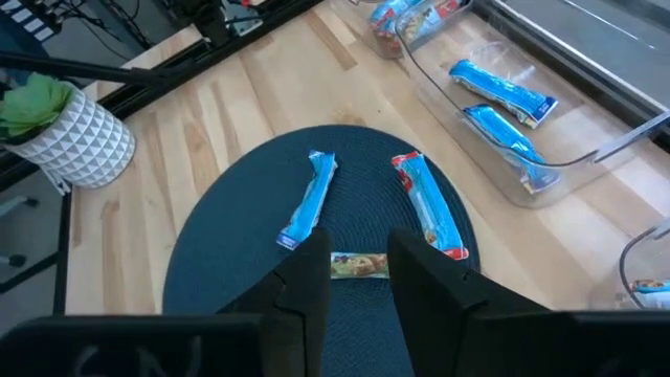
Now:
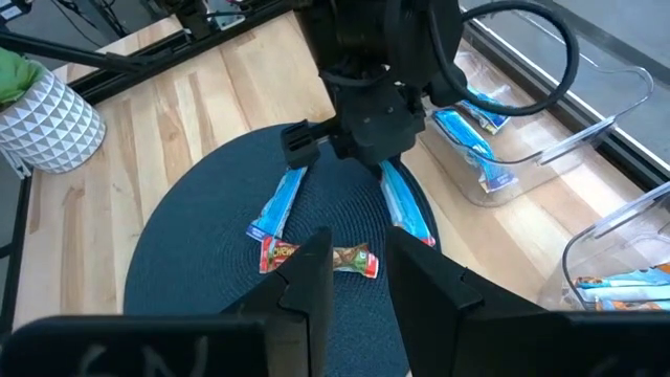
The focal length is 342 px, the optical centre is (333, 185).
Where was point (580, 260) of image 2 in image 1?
[637, 262]
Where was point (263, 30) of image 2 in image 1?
[281, 33]
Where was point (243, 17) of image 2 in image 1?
[260, 21]
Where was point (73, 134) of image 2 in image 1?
[106, 150]
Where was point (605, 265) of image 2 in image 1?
[665, 267]
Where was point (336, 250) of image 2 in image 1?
[367, 256]
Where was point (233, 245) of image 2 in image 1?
[265, 254]
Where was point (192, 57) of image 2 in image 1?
[213, 65]
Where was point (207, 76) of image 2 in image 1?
[229, 83]
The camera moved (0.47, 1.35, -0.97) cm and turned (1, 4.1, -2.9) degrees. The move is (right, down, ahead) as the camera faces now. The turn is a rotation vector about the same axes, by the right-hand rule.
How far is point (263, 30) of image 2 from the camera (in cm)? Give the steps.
Match in image 1: (281, 33)
Lens distortion: small
With the camera's turn undone = (281, 33) rotated by (-1, -4.1, 2.9) degrees = (264, 35)
Parallax in y = 35 - 30 = 5 px, too small to triangulate
Depth by eye: about 63.7 cm
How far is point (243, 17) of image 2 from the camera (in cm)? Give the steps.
Match in image 1: (260, 21)
Lens distortion: small
With the camera's turn undone = (260, 21) rotated by (-1, -4.1, 2.9) degrees = (243, 21)
Parallax in y = 21 - 17 = 4 px, too small to triangulate
Depth by eye: about 64.0 cm
